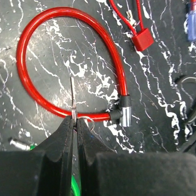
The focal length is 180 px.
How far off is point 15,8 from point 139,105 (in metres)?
0.288

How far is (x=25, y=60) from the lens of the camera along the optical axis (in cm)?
25.4

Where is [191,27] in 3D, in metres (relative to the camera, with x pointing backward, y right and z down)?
(-0.423, 0.210, -0.160)

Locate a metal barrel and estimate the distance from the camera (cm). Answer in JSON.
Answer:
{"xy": [125, 114], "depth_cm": 34.1}

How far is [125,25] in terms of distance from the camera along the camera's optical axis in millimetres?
340

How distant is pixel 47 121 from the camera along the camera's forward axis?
28.5cm

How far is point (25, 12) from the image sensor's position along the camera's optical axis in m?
0.245

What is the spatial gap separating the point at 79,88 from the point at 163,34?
0.224 metres

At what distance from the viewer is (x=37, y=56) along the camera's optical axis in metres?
0.263

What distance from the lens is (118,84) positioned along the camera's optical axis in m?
0.348

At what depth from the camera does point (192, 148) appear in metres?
0.516

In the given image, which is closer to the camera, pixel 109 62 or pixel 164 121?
pixel 109 62

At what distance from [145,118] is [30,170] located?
0.388 m

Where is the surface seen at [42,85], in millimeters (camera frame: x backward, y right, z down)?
(-273, -88, -20)

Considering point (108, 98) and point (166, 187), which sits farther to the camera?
point (108, 98)

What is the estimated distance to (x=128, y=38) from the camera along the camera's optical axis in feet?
1.137

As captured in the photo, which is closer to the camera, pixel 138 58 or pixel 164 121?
pixel 138 58

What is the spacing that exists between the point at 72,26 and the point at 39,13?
0.182 feet
